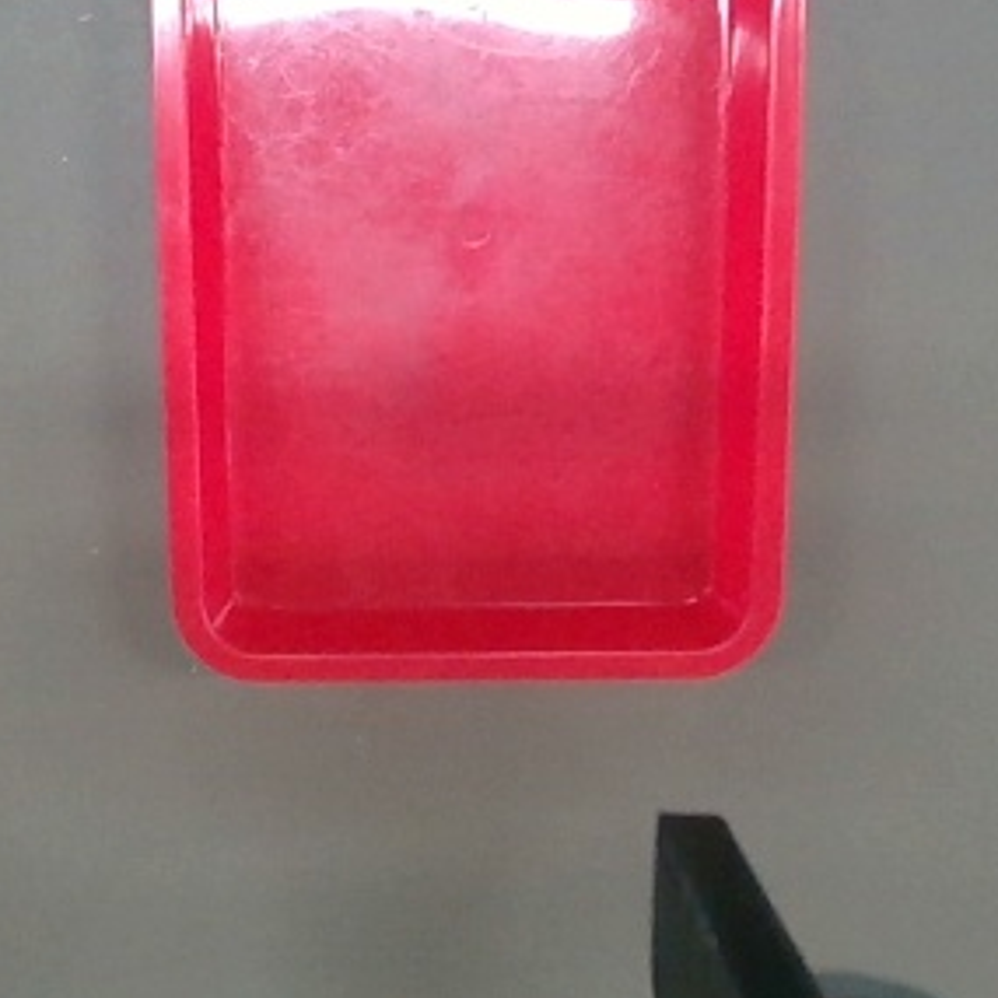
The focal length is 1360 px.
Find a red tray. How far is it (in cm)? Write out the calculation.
Location: (477, 134)
Edges: (162, 283), (789, 283)
Span in pixels = 789 - 162 = 627 px
Physical span ≈ 26.3 cm
Depth = focal length × physical span / span in pixels = 1360 × 26.3 / 627 = 57.0 cm
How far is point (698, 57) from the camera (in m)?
0.575
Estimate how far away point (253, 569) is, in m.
0.616
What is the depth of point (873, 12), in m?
0.572
